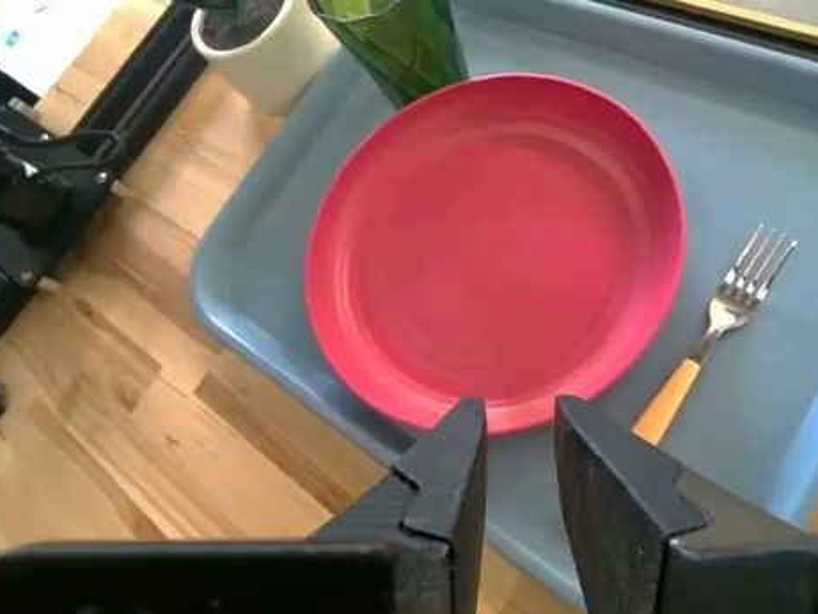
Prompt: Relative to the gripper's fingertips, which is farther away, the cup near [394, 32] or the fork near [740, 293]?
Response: cup

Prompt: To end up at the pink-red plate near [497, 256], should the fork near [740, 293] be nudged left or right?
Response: left

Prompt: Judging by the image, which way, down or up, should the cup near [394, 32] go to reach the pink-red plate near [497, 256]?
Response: down

